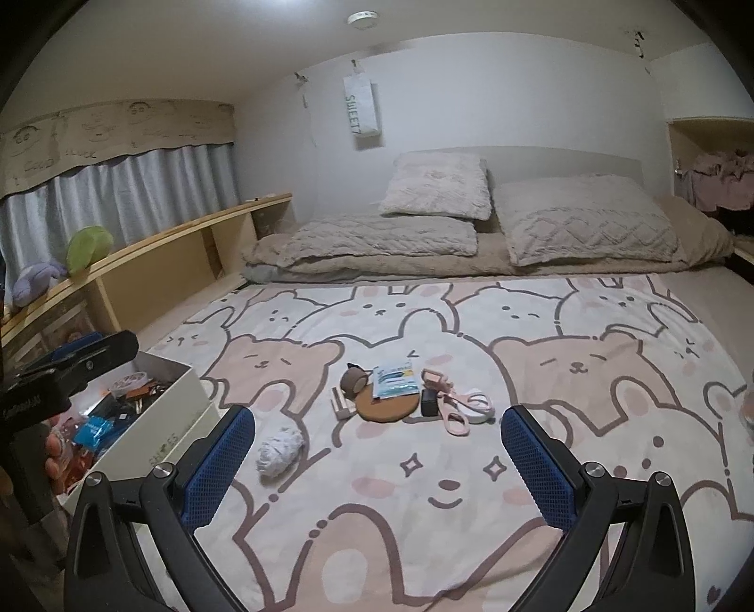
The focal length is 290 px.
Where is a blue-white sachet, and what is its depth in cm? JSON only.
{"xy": [395, 382], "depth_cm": 43.7}
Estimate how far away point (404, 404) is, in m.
0.404
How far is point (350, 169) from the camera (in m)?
1.184
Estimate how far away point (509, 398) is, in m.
0.379
